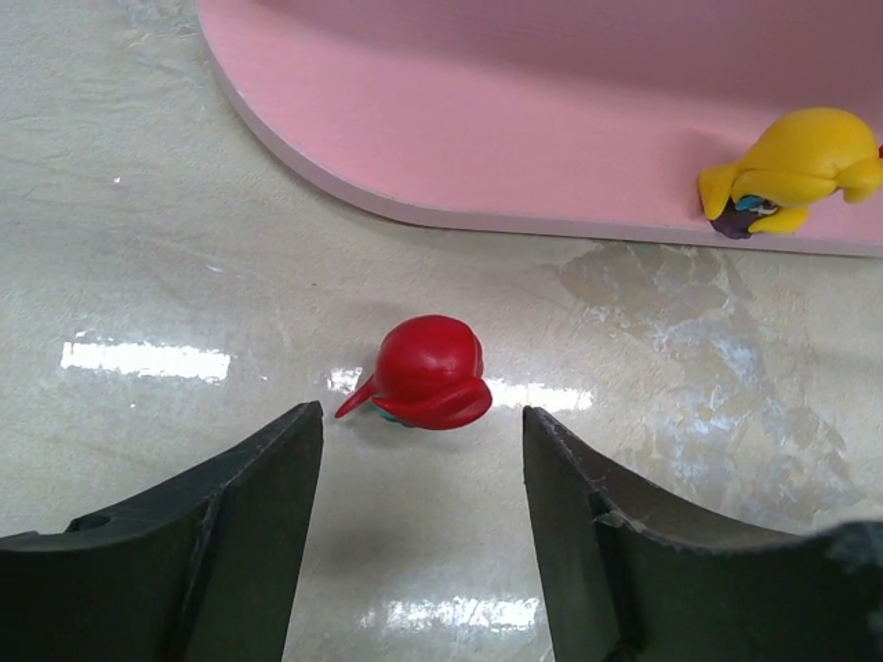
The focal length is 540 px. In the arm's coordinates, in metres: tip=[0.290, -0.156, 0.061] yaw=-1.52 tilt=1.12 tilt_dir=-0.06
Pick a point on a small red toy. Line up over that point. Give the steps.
Small red toy: at (428, 385)
Where the gripper would land: (418, 425)
Gap right in the picture: about 0.002 m
Gap up in the picture: about 0.011 m
Picture right, in the arm's axes = (cos(yaw), sin(yaw)) = (cos(-1.52), sin(-1.52)) = (0.051, -0.999)
Picture up, in the arm's axes = (-sin(yaw), cos(yaw)) = (0.999, 0.051)
Move = gap right * picture right + gap up * picture up = 0.002 * (0.051, -0.999) + 0.011 * (0.999, 0.051) = (0.011, -0.001) m
Goal = tip + move = (0.290, -0.156) + (0.011, -0.001) = (0.301, -0.157) m
Distance to move = sqrt(0.011^2 + (-0.001)^2) = 0.011 m
Lined up to begin with (within 0.02 m)? 0.011 < 0.02, so yes
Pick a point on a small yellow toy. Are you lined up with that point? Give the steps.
Small yellow toy: at (817, 152)
Where the gripper would land: (418, 425)
Gap right in the picture: about 0.118 m
Gap up in the picture: about 0.085 m
Picture right, in the arm's axes = (cos(yaw), sin(yaw)) = (cos(-1.52), sin(-1.52)) = (0.051, -0.999)
Picture up, in the arm's axes = (-sin(yaw), cos(yaw)) = (0.999, 0.051)
Move = gap right * picture right + gap up * picture up = 0.118 * (0.051, -0.999) + 0.085 * (0.999, 0.051) = (0.091, -0.114) m
Goal = tip + move = (0.290, -0.156) + (0.091, -0.114) = (0.381, -0.270) m
Distance to move = sqrt(0.091^2 + (-0.114)^2) = 0.146 m
Lined up (within 0.02 m)? 0.146 >= 0.02, so no
